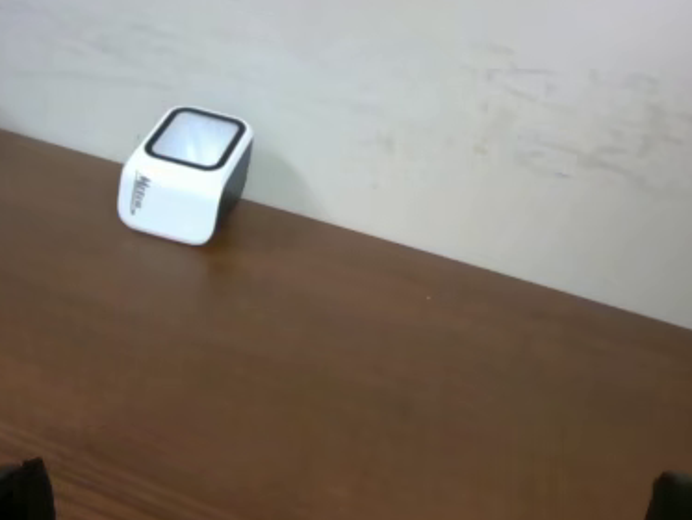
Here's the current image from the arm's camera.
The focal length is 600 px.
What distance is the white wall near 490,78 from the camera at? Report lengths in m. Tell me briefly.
About 0.548 m from the camera.
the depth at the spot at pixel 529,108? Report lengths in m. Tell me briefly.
0.551 m from the camera.
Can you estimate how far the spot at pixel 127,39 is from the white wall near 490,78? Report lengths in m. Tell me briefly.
approx 0.364 m
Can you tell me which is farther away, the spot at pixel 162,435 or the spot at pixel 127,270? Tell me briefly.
The spot at pixel 127,270 lies farther out.
